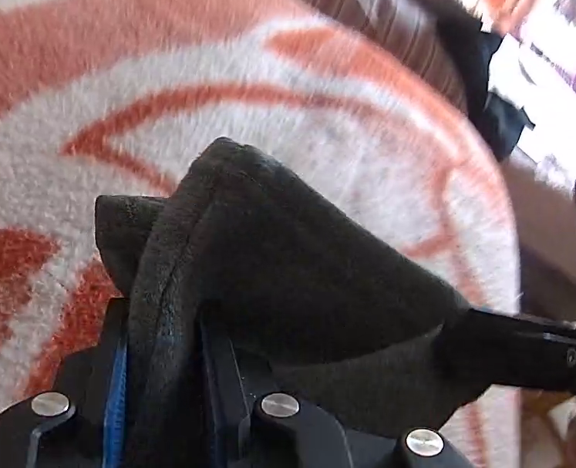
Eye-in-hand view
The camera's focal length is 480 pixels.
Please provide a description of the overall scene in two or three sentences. A dark piece of fabric is bunched up in the foreground, with black gripper parts bearing pale round spots along the lower edge of the view. Behind it is a surface with a reddish-orange and off-white pattern. The background towards the upper right is blurred.
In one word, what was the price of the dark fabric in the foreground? Unknown
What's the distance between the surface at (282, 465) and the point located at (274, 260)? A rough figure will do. around 7cm
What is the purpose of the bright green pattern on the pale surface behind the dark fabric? The pattern is reddish-orange, not green.
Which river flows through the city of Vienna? The Danube
